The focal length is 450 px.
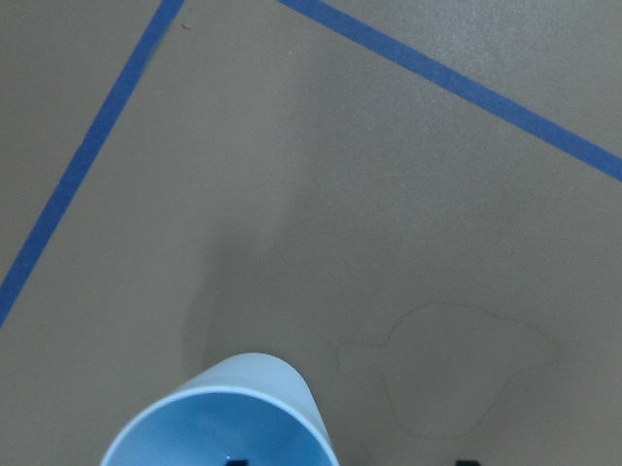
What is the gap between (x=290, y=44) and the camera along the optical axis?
0.219m

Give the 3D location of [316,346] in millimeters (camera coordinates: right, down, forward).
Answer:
(2, 56, 217)

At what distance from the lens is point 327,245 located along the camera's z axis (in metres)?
0.218

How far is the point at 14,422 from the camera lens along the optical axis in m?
0.218

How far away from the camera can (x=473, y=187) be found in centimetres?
21.8

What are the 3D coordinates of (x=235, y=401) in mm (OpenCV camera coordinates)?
(-36, 81, 214)

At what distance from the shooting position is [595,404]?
21.7 cm

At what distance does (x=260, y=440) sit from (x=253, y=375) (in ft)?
0.193

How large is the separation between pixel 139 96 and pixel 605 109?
22.8 cm

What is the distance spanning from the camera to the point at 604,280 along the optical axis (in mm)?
218

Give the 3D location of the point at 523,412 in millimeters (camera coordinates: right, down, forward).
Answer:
(103, 88, 217)

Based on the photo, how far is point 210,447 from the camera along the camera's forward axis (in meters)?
0.209

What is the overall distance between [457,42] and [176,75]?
5.45 inches

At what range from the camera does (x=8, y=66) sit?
22.0 centimetres

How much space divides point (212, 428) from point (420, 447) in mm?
100

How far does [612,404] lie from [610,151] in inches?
4.86

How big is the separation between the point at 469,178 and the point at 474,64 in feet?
0.183

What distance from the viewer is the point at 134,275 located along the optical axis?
0.218 m
